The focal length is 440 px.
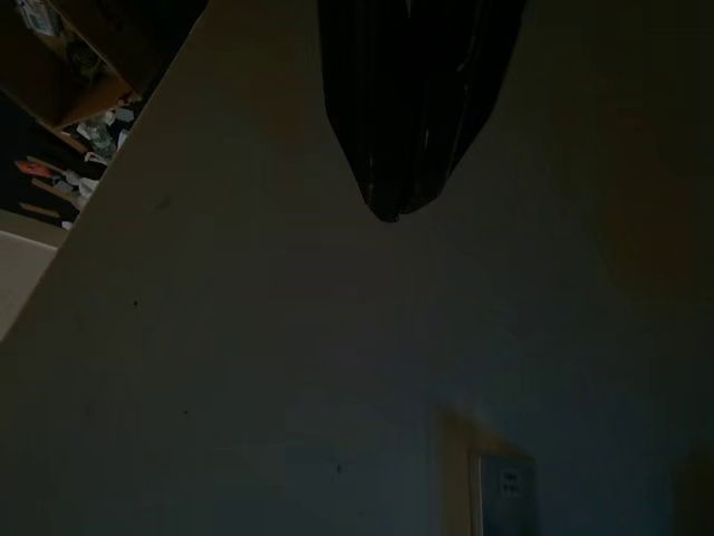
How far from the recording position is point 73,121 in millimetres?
1097

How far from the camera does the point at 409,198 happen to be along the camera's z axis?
0.290ft

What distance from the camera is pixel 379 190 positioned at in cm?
8.8

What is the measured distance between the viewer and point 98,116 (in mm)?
1289

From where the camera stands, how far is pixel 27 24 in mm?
1066

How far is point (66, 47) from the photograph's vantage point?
109.5 cm
